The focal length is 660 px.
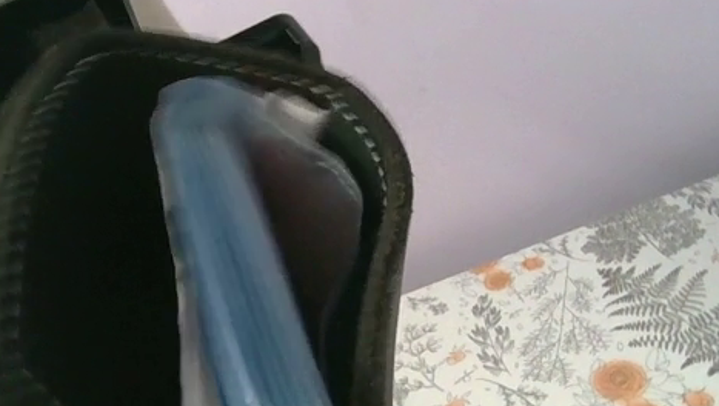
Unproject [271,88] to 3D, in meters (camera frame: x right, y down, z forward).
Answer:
(-0.013, -0.016, 0.094)

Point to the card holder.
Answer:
(65,263)

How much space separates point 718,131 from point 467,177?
0.859ft

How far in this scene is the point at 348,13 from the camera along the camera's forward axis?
614 millimetres

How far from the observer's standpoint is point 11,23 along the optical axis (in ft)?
0.30

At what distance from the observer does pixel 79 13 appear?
0.10m

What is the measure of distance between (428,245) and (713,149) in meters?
0.31

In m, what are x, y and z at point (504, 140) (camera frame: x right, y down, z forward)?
(0.145, -0.062, 0.695)

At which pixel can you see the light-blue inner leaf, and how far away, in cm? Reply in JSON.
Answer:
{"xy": [248, 340], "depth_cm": 7.6}

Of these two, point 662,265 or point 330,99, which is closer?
point 330,99

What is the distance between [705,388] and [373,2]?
41.6 cm

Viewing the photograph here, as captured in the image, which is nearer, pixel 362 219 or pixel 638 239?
pixel 362 219

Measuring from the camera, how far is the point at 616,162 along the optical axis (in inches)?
28.45

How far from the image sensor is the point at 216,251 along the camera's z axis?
0.08 meters

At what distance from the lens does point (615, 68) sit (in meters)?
0.67

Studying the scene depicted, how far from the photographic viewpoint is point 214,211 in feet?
0.27

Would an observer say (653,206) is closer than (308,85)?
No

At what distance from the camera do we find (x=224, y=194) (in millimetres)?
84

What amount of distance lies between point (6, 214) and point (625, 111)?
27.55 inches
